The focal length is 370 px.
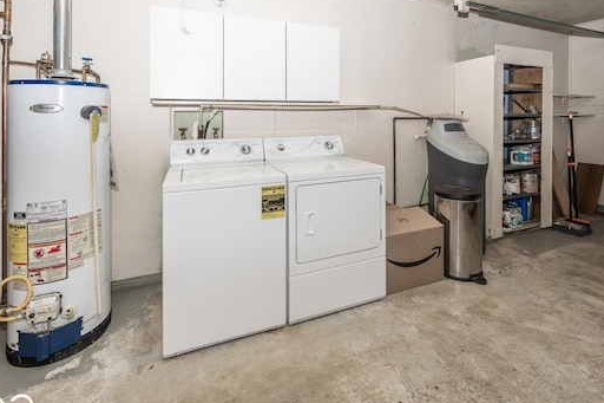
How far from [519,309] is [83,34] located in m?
3.45

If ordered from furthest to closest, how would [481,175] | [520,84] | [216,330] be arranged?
[520,84] → [481,175] → [216,330]

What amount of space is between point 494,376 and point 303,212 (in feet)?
4.30

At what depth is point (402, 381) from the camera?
5.72ft

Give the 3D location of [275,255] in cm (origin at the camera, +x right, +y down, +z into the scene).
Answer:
(-15, 32, 220)

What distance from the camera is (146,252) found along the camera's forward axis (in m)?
2.91

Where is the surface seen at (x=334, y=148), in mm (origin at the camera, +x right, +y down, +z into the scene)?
(278, -444, 3056)

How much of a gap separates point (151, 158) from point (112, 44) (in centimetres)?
82

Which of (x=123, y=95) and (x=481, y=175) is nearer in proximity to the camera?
(x=123, y=95)

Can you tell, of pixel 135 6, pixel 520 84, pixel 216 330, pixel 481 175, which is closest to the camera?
pixel 216 330

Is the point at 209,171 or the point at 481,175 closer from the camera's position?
the point at 209,171

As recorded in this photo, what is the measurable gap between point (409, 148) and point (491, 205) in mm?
1038

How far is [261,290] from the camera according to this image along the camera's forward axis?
86.1 inches

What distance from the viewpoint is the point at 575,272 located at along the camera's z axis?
287 centimetres

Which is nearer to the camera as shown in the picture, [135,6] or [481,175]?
[135,6]

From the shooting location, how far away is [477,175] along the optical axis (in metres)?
3.23

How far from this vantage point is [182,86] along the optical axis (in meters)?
2.78

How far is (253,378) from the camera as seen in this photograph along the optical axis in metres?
1.83

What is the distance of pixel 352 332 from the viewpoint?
218cm

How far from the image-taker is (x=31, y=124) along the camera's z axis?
193 cm

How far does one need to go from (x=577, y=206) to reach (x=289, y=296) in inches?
179

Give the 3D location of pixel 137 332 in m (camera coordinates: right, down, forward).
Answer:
(-0.98, 0.78, 2.29)

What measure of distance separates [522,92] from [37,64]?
176 inches
